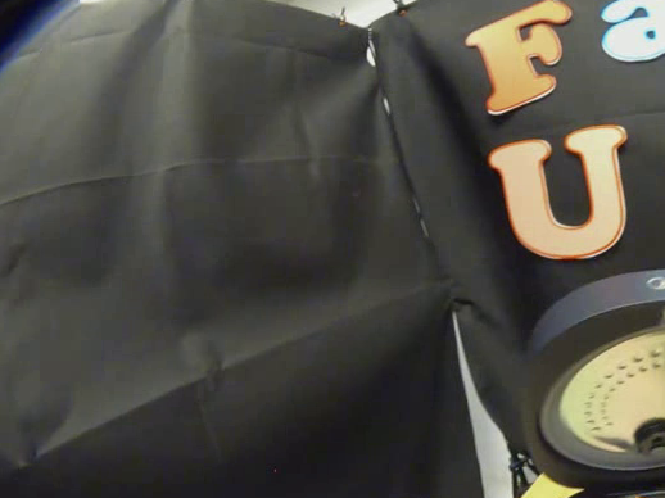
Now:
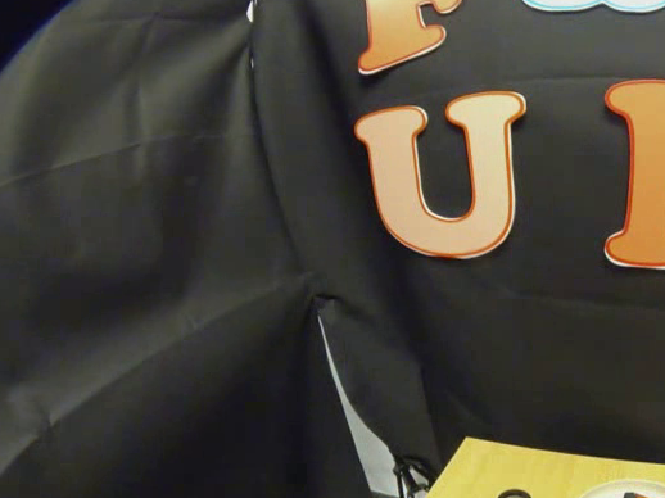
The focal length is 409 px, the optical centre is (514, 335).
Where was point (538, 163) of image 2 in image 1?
[637, 177]
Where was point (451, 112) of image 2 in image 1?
[569, 143]
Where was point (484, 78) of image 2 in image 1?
[591, 116]
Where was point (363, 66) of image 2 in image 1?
[492, 107]
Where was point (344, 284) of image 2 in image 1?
[476, 291]
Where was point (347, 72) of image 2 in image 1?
[475, 111]
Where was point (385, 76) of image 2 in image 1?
[511, 116]
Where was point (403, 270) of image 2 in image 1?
[529, 275]
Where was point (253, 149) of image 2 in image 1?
[396, 176]
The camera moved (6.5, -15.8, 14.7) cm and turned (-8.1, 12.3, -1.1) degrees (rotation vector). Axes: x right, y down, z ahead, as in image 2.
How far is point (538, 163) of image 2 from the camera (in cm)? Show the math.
In image 1: (637, 177)
Lens distortion: too large to triangulate
Depth ≈ 54.3 cm
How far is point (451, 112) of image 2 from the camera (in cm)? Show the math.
In image 1: (569, 143)
Lens distortion: too large to triangulate
Depth ≈ 55.1 cm
